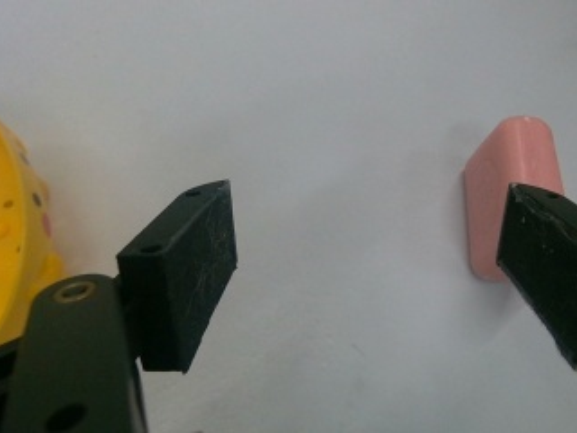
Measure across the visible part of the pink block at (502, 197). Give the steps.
Actual span ≈ 7.4 cm
Edge pixels: (469, 248), (548, 127)
Span in pixels = √((548 − 469)² + (248 − 127)²) = 145 px
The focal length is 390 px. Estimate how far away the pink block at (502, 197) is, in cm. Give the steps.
Distance = focal length × actual span ÷ span in pixels = 390 × 7.4 ÷ 145 = 19.9 cm
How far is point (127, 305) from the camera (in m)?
0.073
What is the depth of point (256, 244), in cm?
20.4
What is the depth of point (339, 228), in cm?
21.4
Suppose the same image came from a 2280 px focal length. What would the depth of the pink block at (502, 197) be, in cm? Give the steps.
Distance = focal length × actual span ÷ span in pixels = 2280 × 7.4 ÷ 145 = 116.4 cm
